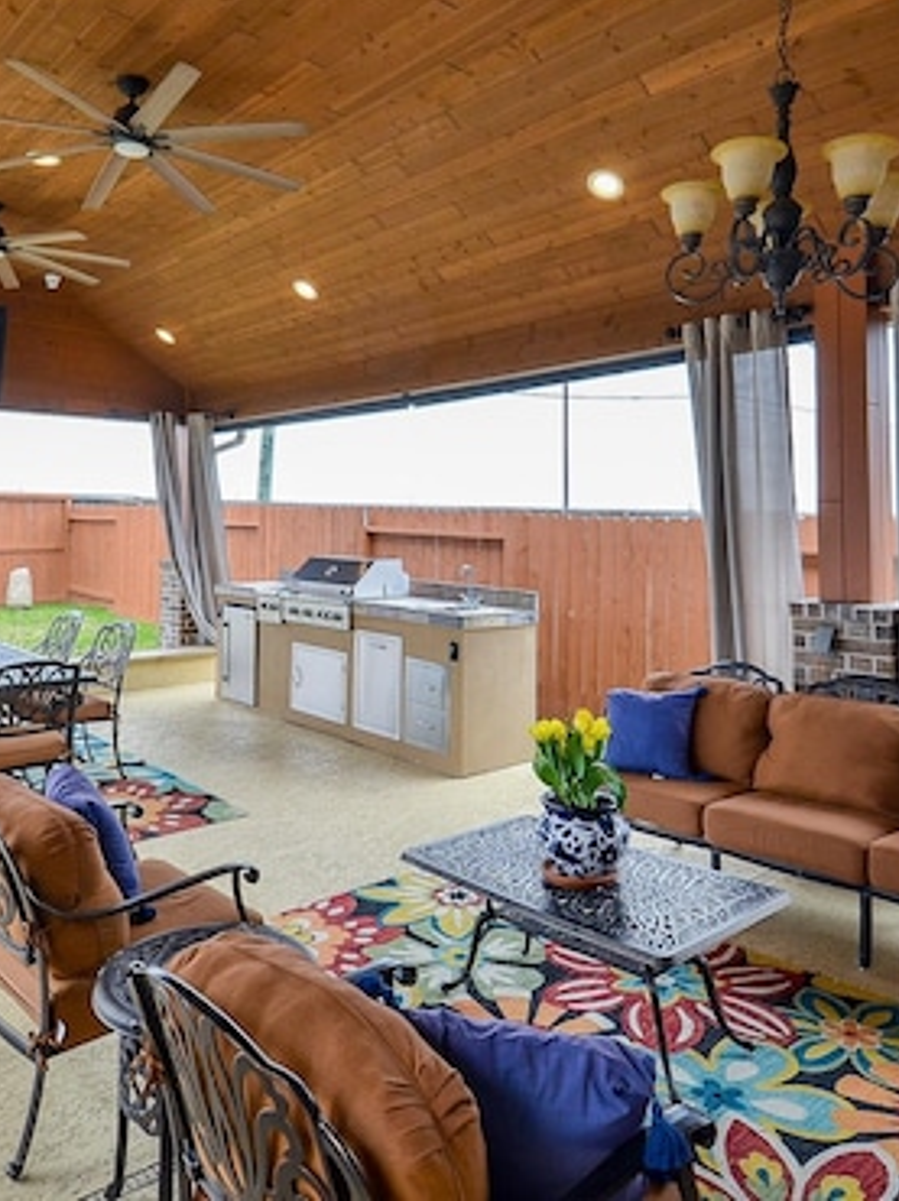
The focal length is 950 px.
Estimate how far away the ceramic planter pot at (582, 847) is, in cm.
275.6
